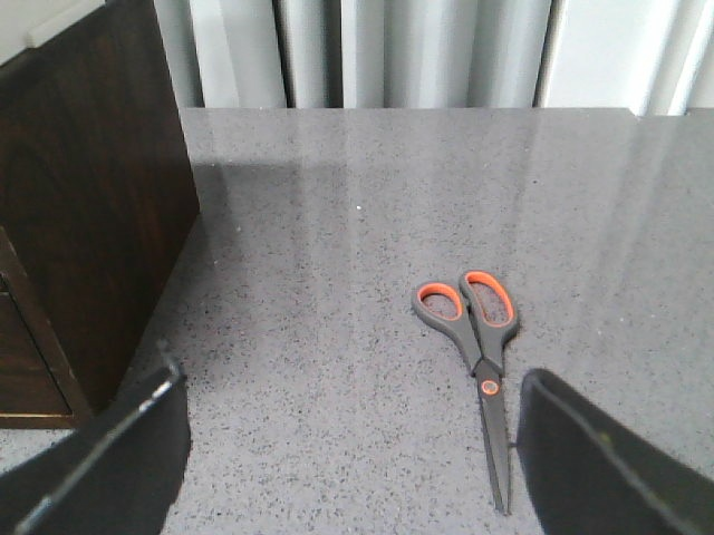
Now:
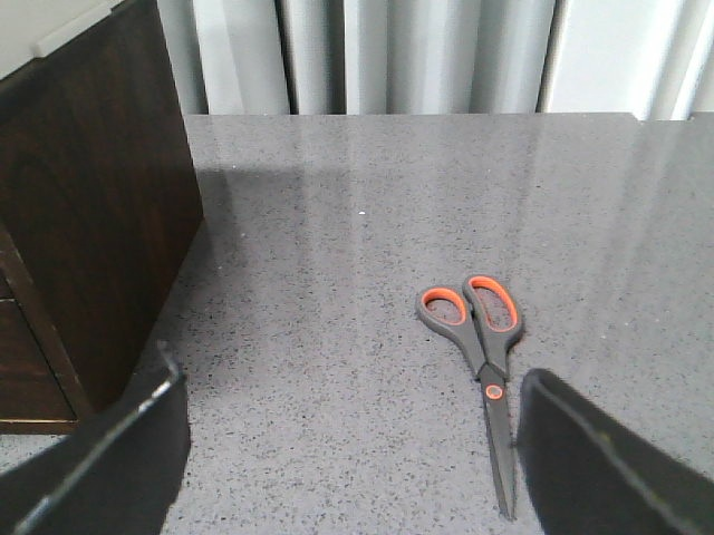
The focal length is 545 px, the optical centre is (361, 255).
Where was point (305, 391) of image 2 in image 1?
[301, 386]
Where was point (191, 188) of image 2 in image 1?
[186, 182]
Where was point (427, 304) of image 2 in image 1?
[424, 300]
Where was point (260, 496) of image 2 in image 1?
[256, 491]
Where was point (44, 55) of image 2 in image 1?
[36, 45]
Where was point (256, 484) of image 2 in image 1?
[251, 479]
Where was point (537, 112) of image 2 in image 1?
[534, 106]
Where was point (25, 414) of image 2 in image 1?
[19, 408]
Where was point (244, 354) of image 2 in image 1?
[240, 349]
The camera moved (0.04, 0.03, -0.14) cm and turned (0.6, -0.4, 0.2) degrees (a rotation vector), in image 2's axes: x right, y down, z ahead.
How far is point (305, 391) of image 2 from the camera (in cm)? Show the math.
In image 1: (301, 386)
Lens distortion: small
Without the rotation = (301, 386) rotated by (-0.6, 0.4, -0.2) degrees = (305, 392)
Parallax in y = 392 - 391 = 1 px, too small to triangulate
Depth by eye: about 37.0 cm
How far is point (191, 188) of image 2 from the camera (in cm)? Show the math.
In image 1: (186, 182)
Lens distortion: small
Without the rotation = (186, 182) rotated by (-0.6, 0.4, -0.2) degrees = (190, 189)
Parallax in x = 190 - 191 = -1 px, too small to triangulate
Depth by eye: about 50.4 cm
